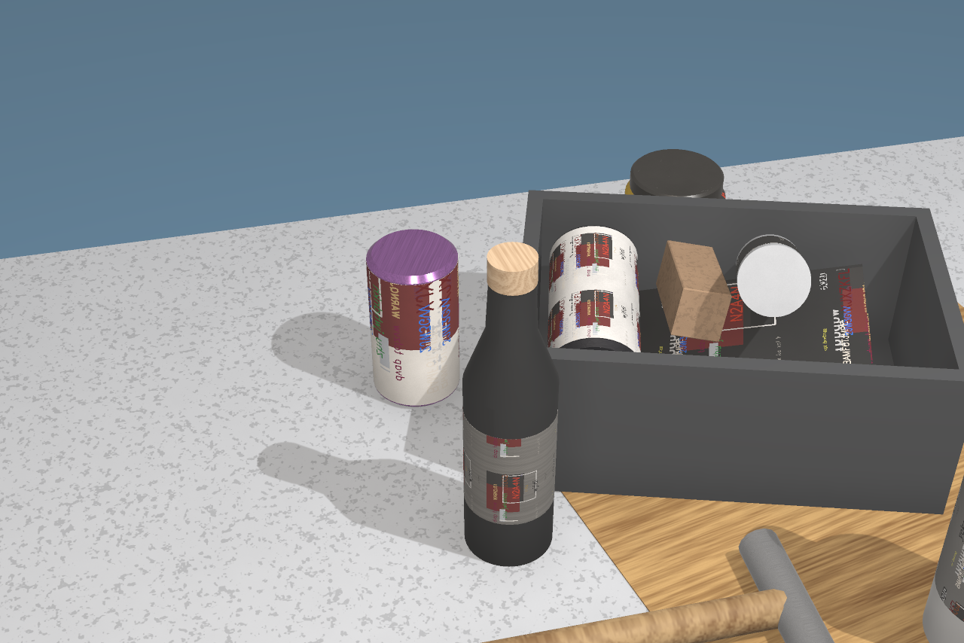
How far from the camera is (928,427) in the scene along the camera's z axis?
3.026ft

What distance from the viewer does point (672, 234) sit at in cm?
107.2

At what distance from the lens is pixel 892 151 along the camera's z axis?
4.420ft

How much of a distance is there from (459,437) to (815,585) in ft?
0.900

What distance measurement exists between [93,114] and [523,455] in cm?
241.7

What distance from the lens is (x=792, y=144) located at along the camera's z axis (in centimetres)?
296.4

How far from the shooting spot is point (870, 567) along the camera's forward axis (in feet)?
3.057

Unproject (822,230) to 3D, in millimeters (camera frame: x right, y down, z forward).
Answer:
(256, -69, 1058)

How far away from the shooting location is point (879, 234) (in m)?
1.056

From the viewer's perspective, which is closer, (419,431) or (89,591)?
(89,591)

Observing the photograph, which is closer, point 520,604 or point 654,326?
point 520,604

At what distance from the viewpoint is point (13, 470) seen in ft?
3.299

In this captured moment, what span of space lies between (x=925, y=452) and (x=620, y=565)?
217mm

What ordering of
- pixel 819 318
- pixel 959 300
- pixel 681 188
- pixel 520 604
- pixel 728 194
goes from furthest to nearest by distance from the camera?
pixel 728 194 > pixel 959 300 > pixel 681 188 > pixel 819 318 > pixel 520 604

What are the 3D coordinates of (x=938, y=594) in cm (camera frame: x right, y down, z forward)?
(27.9, 16.7, 86.3)

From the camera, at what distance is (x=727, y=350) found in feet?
3.314

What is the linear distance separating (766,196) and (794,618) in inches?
20.39
